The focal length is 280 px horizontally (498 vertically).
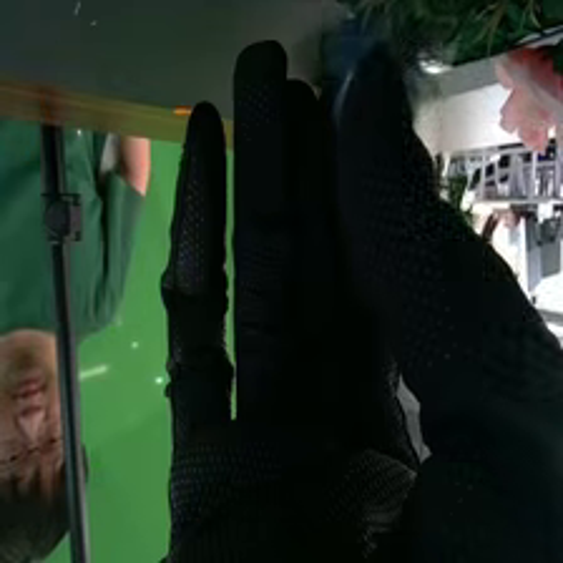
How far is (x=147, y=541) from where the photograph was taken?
4.182ft

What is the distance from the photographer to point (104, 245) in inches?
29.99

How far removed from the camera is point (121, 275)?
785 mm

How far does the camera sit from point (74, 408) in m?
0.36

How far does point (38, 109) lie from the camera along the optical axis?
265 millimetres

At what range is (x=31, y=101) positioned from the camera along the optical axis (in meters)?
0.25

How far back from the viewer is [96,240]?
0.74 m

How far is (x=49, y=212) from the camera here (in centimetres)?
32.4

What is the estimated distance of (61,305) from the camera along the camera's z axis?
0.34 m
